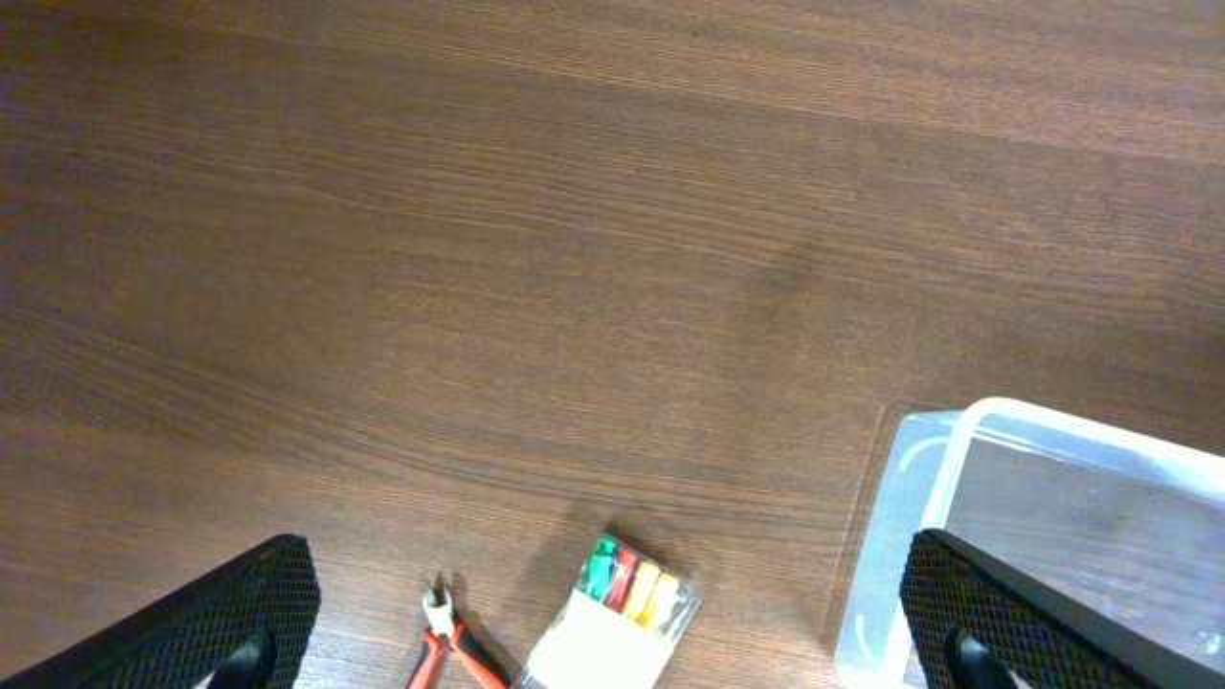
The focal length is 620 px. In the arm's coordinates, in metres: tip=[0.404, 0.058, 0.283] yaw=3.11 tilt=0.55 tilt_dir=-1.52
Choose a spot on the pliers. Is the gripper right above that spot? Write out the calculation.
Pliers: at (448, 640)
Where the gripper would land: (637, 444)
Gap right in the image ≈ -0.113 m
Gap up in the image ≈ -0.119 m
Image right, in the arm's axes = (cos(yaw), sin(yaw)) = (cos(3.11), sin(3.11)) = (-1.000, 0.032)
Image up, in the arm's axes = (-sin(yaw), cos(yaw)) = (-0.032, -1.000)
Move = gap right * image right + gap up * image up = -0.113 * (-1.000, 0.032) + (-0.119) * (-0.032, -1.000) = (0.117, 0.115) m
Target = tip + move = (0.404, 0.058) + (0.117, 0.115) = (0.521, 0.173) m
Length of the move = sqrt(0.117^2 + 0.115^2) = 0.164 m
Lined up (within 0.02 m)? 0.164 >= 0.02, so no
